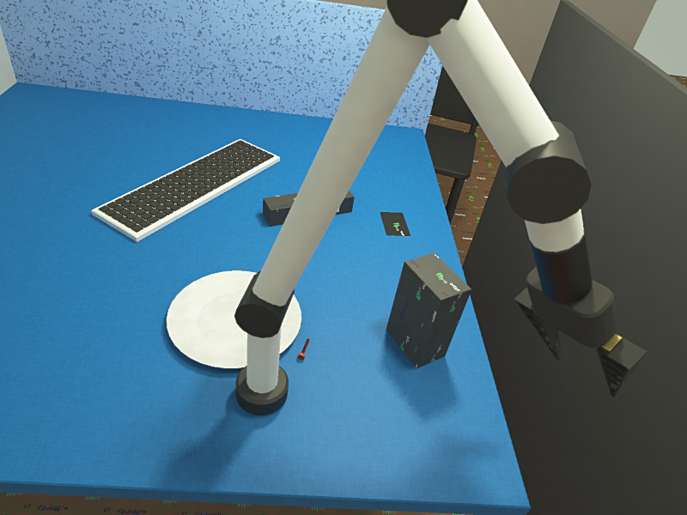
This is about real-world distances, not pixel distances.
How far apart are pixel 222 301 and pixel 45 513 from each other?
956mm

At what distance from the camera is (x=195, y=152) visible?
1245 mm

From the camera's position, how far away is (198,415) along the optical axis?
70.7cm

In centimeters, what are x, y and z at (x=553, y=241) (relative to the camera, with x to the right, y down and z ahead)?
(17.3, -1.3, 41.5)

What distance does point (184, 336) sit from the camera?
793 millimetres

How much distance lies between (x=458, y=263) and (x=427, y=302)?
1.049 ft

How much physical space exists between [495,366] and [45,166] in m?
1.291

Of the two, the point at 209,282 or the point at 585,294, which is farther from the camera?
the point at 209,282

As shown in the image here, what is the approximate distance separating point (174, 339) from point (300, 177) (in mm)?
562

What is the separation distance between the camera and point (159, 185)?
1.088 meters

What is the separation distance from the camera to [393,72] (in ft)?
1.307

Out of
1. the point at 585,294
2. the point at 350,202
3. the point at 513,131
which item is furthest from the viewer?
the point at 350,202

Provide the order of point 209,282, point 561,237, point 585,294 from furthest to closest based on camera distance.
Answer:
1. point 209,282
2. point 585,294
3. point 561,237

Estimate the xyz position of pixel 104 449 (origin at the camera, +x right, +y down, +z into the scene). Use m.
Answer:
(-0.309, 0.248, 0.653)

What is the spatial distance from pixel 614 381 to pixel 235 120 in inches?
45.89

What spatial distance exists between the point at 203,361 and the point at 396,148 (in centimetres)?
85.8

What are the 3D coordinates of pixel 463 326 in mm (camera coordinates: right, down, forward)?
(214, 124, 904)

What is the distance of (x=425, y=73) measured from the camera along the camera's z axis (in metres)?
1.406

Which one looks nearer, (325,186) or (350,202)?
(325,186)

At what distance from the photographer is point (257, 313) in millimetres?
590

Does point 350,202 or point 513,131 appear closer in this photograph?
point 513,131

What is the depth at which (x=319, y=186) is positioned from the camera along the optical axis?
1.566ft

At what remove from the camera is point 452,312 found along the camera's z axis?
0.757 metres
